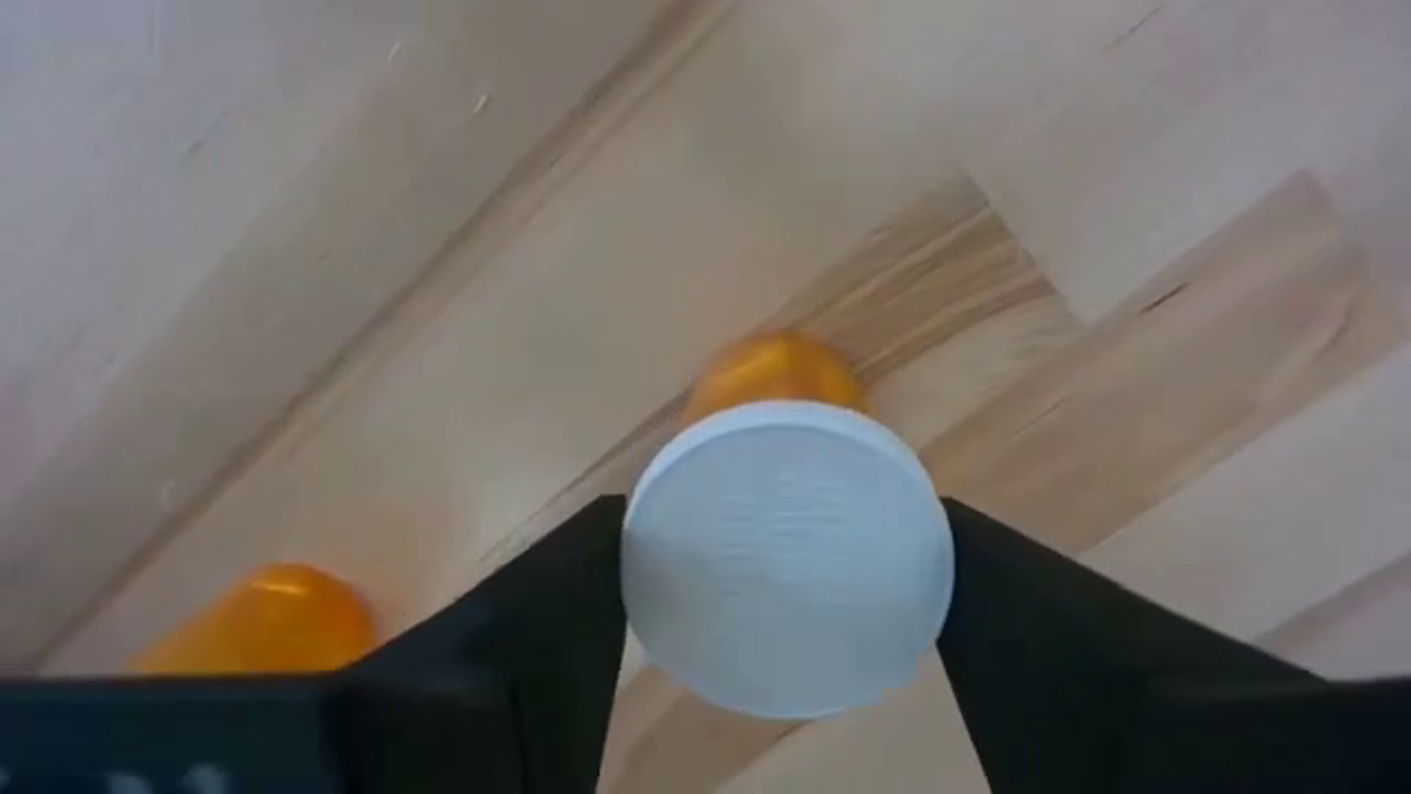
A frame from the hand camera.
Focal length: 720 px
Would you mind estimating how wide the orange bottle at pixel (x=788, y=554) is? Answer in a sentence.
A grasp on the orange bottle at pixel (x=788, y=554) requires a jaw opening of about 4.3 cm.

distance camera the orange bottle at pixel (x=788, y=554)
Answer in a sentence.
Judging by eye, the orange bottle at pixel (x=788, y=554) is 9.0 cm from the camera.

